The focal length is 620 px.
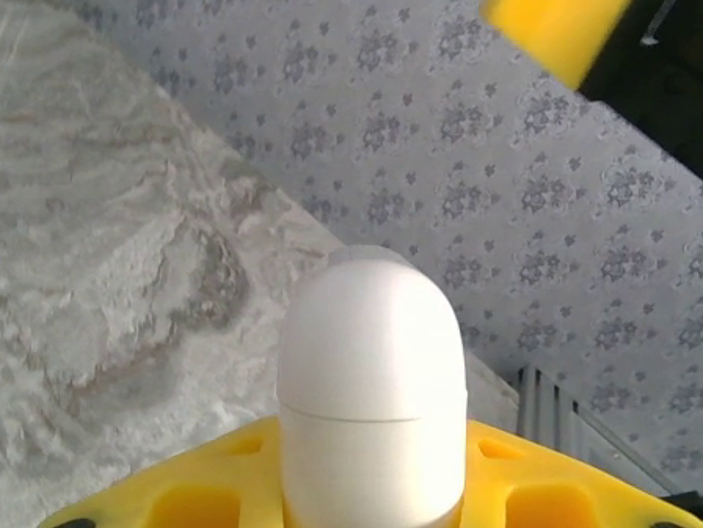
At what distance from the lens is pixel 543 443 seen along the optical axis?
634 millimetres

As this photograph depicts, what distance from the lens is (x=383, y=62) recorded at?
625 millimetres

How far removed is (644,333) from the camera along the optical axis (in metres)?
0.676

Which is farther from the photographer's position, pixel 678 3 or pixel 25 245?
pixel 25 245

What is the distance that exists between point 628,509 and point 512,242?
2.056ft

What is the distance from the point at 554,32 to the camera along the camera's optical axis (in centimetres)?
16.5

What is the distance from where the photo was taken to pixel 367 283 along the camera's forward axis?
2.60 inches

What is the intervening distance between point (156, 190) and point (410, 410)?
1.616 feet

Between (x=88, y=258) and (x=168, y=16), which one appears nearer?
(x=88, y=258)

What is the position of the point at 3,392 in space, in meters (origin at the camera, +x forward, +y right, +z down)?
(0.331, -0.186, 0.068)

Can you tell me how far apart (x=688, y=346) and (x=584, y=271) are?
0.140m

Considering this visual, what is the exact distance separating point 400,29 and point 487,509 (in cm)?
60.4

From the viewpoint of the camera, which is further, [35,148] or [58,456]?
[35,148]

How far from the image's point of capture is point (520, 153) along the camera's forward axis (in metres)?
0.628

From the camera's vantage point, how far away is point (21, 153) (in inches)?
17.68

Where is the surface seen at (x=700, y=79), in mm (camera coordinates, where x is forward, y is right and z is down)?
(157, 91, -48)

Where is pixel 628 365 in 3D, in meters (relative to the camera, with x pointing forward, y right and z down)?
(0.697, 0.311, 0.113)

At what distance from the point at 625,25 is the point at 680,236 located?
532 millimetres

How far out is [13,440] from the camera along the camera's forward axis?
31.9cm

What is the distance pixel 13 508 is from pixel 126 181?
273mm

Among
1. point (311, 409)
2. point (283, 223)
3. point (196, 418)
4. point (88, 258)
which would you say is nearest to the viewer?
point (311, 409)

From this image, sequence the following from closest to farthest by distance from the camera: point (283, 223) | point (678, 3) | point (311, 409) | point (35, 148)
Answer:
point (311, 409) → point (678, 3) → point (35, 148) → point (283, 223)

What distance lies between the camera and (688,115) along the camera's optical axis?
0.161m
